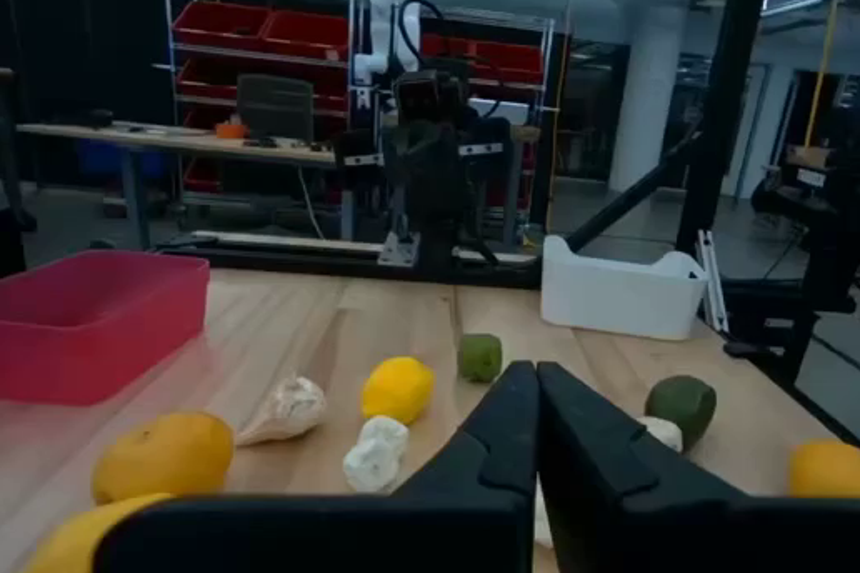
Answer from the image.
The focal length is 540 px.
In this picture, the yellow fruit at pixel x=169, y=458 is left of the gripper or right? left
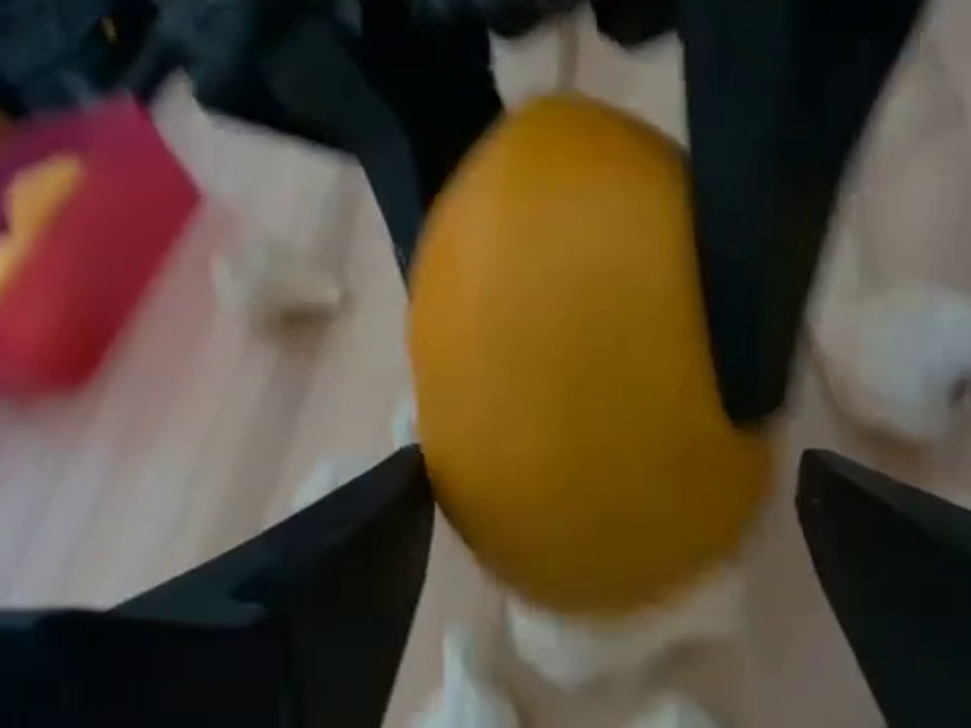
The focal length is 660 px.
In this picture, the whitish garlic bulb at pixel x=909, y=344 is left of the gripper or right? right
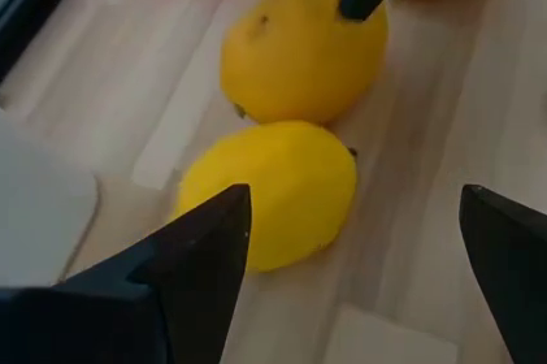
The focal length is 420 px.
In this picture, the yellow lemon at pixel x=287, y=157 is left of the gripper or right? left
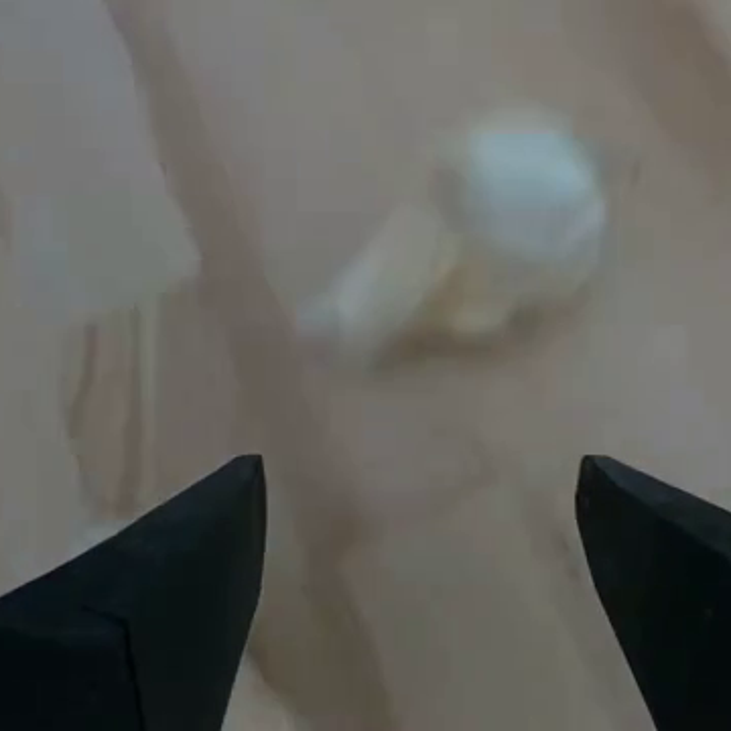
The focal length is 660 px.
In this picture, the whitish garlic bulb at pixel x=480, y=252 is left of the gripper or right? right
